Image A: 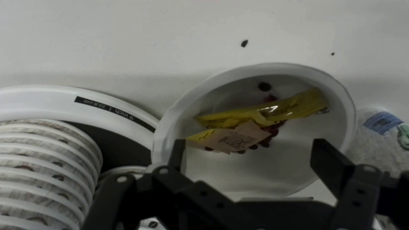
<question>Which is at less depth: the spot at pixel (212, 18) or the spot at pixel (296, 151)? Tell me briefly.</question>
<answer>The spot at pixel (212, 18), it seems.</answer>
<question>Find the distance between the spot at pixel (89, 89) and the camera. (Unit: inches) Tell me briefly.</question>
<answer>The spot at pixel (89, 89) sits about 7.5 in away.</answer>
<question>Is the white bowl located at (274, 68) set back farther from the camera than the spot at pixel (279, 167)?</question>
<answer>No.</answer>
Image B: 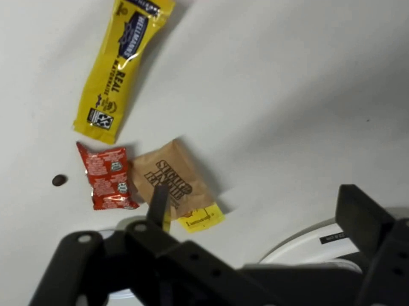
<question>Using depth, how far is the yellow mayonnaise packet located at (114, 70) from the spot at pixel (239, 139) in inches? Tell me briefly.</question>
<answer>Close to 3.9 in.</answer>
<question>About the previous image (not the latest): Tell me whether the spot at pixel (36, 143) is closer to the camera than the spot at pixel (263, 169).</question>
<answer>Yes.</answer>
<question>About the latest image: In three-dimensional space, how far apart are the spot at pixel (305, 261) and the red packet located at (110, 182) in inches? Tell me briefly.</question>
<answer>7.1 in or so.</answer>
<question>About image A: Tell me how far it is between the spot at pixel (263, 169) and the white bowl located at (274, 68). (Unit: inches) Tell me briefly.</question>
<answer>Roughly 5.2 in in a straight line.</answer>
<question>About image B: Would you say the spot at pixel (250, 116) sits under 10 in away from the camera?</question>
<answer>Yes.</answer>
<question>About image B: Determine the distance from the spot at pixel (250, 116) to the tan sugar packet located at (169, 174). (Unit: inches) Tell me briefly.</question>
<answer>That's roughly 2.8 in.</answer>
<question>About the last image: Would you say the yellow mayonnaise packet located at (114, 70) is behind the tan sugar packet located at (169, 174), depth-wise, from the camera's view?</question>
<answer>No.</answer>
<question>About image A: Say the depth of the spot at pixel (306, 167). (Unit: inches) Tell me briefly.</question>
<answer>Roughly 8.6 in from the viewpoint.</answer>
